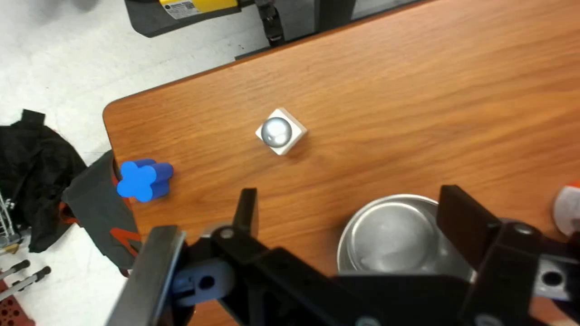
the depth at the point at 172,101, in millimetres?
350 millimetres.
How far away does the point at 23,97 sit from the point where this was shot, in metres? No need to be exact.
1.11 metres.
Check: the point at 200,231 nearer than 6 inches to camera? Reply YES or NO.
NO.
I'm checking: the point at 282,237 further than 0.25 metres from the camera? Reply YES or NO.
YES.
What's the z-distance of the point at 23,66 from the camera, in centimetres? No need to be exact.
109 centimetres.
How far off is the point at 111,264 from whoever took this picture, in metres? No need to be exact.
1.15 metres.
